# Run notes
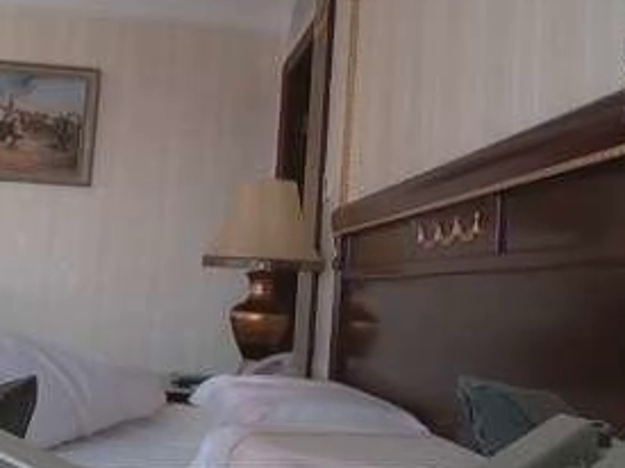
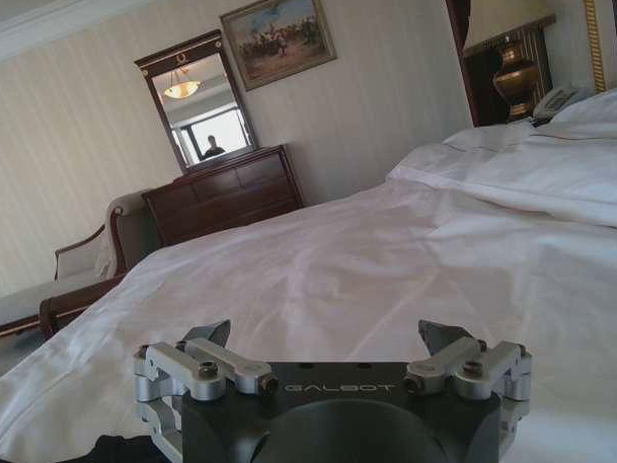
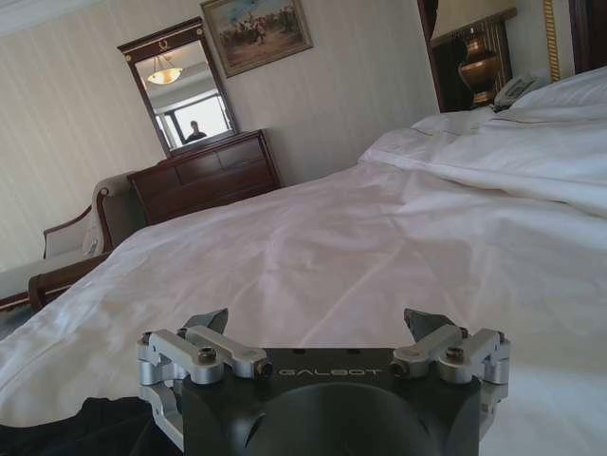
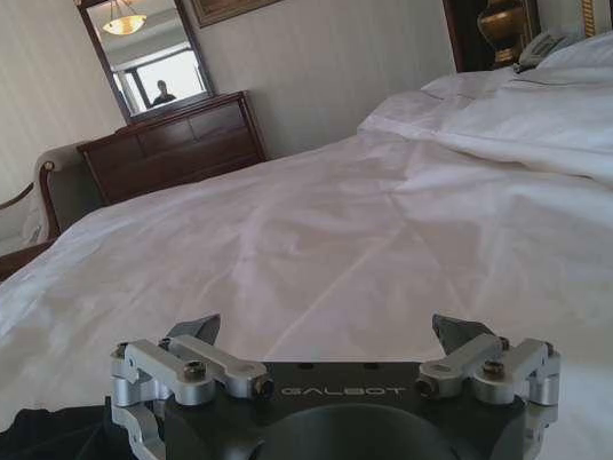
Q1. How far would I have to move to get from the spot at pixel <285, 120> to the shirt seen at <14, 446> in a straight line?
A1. Straight-line distance, the spot at pixel <285, 120> to the shirt seen at <14, 446>: 316cm.

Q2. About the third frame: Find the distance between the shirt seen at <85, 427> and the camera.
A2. The estimated depth of the shirt seen at <85, 427> from the camera is 42cm.

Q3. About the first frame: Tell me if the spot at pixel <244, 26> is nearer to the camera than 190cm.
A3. no

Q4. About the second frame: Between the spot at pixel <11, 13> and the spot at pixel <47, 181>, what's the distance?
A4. The real-world distance between the spot at pixel <11, 13> and the spot at pixel <47, 181> is approximately 133cm.

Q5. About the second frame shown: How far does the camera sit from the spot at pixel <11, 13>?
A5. Seen from the camera, the spot at pixel <11, 13> lies at a depth of 308cm.

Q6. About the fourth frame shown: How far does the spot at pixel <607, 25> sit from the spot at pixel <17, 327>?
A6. The spot at pixel <17, 327> and the spot at pixel <607, 25> sit about 212cm from each other.

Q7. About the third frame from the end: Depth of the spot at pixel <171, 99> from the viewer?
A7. Seen from the camera, the spot at pixel <171, 99> lies at a depth of 330cm.

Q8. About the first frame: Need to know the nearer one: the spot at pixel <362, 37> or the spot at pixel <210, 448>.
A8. Between the spot at pixel <210, 448> and the spot at pixel <362, 37>, the nearer to the camera turns out to be the spot at pixel <210, 448>.

